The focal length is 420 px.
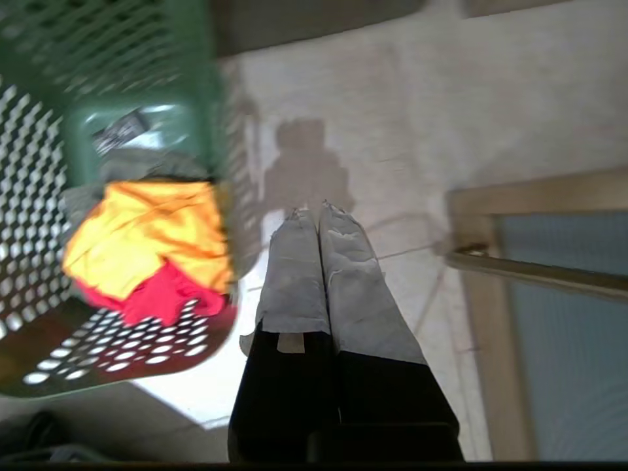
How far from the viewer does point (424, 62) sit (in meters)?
0.773

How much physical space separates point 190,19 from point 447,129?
1.661ft

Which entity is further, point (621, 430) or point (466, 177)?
point (466, 177)

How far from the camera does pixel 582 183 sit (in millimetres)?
490

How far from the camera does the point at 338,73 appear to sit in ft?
2.446

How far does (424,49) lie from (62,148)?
63.8cm

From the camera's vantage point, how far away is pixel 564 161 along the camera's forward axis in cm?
83.0

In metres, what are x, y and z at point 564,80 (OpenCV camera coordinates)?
(0.471, -0.293, 0.828)

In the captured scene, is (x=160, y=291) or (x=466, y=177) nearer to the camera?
(x=160, y=291)

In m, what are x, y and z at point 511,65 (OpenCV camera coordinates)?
(0.363, -0.315, 0.806)

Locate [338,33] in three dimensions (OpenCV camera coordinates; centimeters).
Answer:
(4.1, -34.9, 73.5)

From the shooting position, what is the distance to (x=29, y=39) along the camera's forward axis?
0.456 meters

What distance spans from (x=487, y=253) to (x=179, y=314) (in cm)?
49.2

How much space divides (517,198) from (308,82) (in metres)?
0.386

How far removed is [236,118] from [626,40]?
2.504ft

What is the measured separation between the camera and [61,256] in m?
0.584

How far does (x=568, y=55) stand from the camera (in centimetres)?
82.8

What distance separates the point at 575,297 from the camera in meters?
0.549

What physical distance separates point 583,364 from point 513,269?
0.166m

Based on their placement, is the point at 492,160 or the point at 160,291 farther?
the point at 492,160

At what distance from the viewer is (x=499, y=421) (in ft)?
2.524
